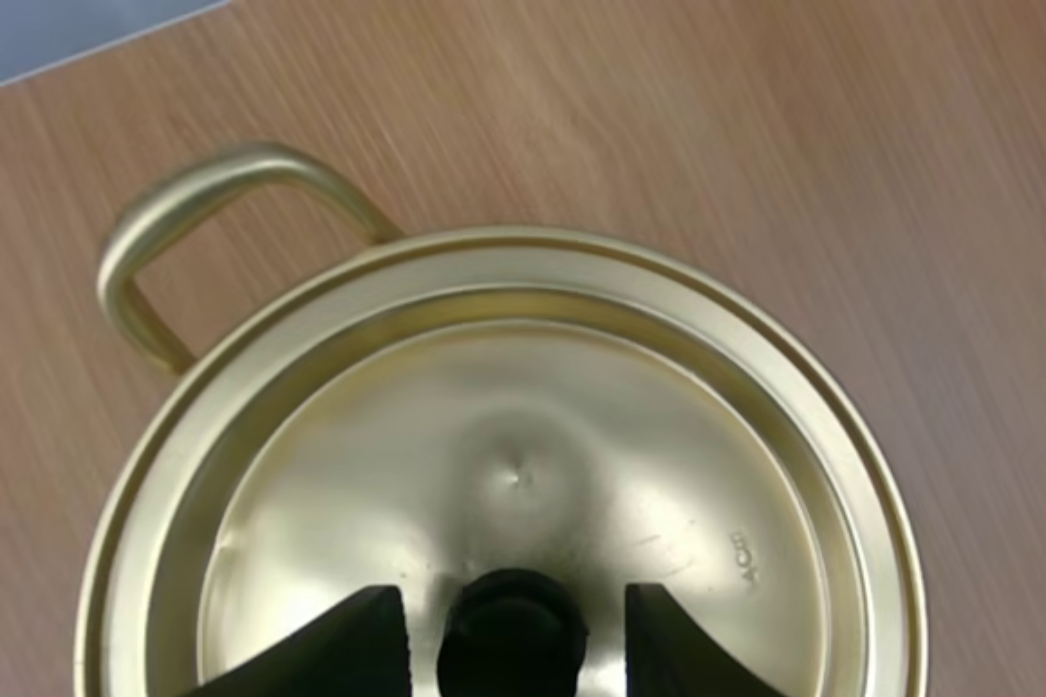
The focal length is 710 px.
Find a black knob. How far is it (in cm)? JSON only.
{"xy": [510, 659], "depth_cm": 12.2}
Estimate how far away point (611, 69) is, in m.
0.27
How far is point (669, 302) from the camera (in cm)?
14.8
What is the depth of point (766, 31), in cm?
27.0
